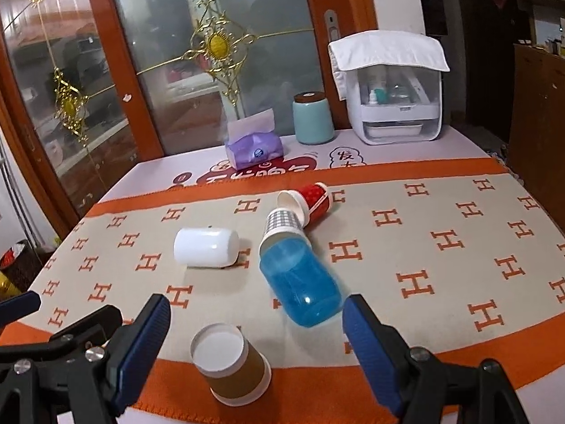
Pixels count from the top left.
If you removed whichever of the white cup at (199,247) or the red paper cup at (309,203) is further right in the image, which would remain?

The white cup.

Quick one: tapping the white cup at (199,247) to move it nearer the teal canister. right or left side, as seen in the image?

Left.

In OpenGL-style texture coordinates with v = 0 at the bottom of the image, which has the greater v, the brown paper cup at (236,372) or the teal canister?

The teal canister.

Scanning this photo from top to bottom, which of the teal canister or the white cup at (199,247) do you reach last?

The white cup.

